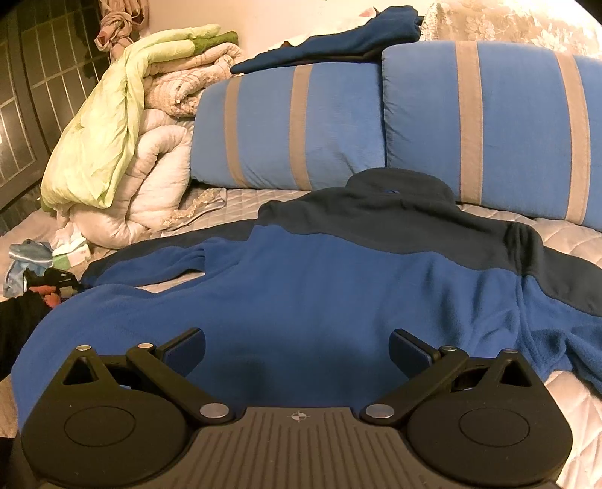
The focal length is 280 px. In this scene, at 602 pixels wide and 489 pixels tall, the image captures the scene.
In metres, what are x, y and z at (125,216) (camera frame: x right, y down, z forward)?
(-0.497, -0.132, 0.686)

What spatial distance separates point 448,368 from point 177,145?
0.86 metres

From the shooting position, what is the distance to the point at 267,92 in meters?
0.59

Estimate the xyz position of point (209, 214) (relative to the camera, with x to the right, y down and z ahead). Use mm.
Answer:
(-240, -128, 713)

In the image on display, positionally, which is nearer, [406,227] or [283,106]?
[406,227]

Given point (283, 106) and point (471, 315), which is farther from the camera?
point (283, 106)

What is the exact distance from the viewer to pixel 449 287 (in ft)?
0.99

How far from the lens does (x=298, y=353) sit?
28.4 centimetres

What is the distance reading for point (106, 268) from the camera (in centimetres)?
56.3

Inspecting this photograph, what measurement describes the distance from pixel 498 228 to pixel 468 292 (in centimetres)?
14.7

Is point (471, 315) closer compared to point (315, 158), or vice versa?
point (471, 315)

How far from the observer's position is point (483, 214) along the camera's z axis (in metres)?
0.42

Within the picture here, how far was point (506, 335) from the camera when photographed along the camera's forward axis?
21.4 cm

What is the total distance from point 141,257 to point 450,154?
0.66 meters

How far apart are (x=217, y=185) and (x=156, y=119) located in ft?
0.98

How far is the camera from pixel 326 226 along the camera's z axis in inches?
18.17

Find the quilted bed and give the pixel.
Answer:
[564, 233]

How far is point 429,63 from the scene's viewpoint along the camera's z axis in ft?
1.25
